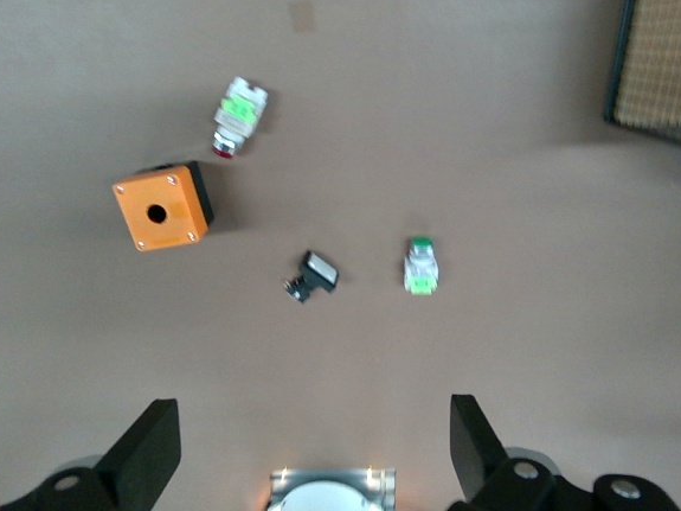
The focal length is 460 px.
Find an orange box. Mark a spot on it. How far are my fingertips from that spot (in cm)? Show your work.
Where the fingertips would meet: at (318, 405), depth ~ 16.4 cm
Orange box: at (162, 202), depth ~ 48.1 cm
Ahead = object depth - fingertip depth = 48.1 - 16.4 = 31.7 cm
Right of the fingertips ~ -18.3 cm
Down from the fingertips ~ -9.3 cm
Distance = sqrt(ahead**2 + right**2 + down**2) = sqrt(31.7**2 + (-18.3)**2 + (-9.3)**2) = 37.8 cm
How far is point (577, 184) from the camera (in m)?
0.533
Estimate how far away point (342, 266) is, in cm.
57.8
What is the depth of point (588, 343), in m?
0.619
